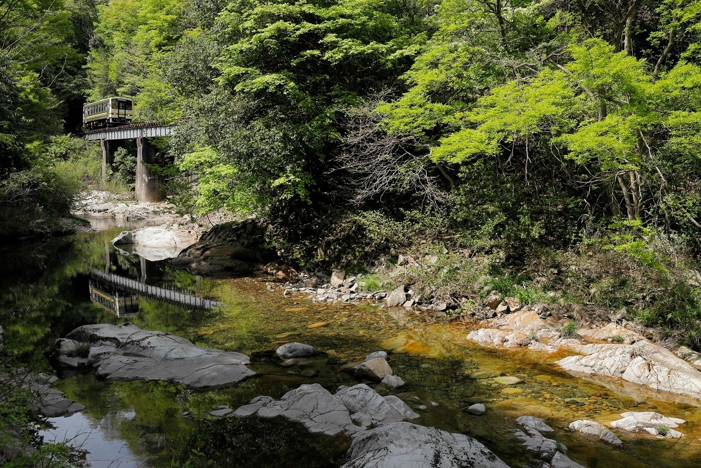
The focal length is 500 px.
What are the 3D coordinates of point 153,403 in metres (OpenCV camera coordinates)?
(-3.07, 2.64, 7.86)

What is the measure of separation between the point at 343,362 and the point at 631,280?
6353 millimetres

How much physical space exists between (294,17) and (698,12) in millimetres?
11214

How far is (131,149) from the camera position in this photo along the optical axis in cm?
4484

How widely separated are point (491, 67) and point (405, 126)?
302 centimetres

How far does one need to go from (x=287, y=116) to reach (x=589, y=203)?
31.8ft

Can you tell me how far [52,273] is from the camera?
19000 millimetres

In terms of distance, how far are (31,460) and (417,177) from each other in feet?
40.9

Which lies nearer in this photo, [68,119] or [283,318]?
[283,318]

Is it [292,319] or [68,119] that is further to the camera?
[68,119]

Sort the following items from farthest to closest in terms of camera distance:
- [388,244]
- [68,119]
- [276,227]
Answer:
[68,119], [276,227], [388,244]

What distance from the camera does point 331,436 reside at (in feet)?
22.2

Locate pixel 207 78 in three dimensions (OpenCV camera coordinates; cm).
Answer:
(-572, -619, 2011)

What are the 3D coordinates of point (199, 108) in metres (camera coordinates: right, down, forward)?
(-5.46, -4.53, 18.20)

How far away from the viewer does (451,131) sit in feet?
50.1

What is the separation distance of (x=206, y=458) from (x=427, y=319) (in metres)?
7.34

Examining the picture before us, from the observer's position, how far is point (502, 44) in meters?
14.6

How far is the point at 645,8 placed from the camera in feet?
45.4

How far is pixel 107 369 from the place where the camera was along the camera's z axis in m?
9.00

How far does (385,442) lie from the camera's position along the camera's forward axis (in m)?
5.38

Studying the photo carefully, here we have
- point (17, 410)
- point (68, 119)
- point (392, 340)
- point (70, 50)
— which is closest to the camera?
point (17, 410)

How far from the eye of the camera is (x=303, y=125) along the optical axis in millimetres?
16344

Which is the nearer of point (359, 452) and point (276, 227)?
point (359, 452)
